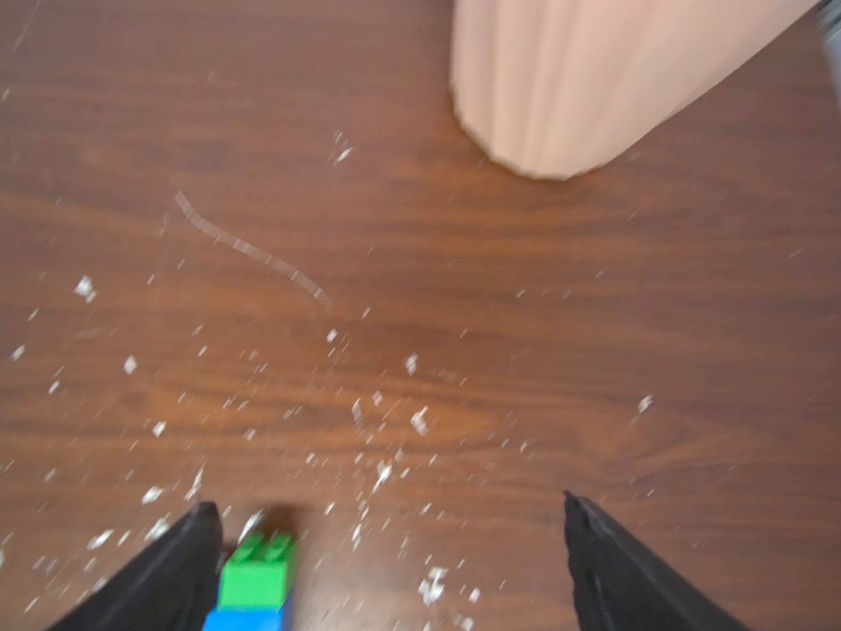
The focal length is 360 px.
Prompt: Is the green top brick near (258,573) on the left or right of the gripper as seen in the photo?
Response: left

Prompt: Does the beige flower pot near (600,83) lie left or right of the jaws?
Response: right

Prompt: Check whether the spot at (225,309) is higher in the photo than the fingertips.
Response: yes

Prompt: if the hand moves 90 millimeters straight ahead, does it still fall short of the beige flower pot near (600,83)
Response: yes

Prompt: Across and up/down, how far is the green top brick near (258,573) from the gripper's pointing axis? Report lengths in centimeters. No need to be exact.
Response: left: 6 and down: 10

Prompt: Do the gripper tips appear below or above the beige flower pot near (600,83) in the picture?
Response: below

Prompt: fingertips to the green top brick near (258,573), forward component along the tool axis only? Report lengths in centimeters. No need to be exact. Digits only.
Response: 4

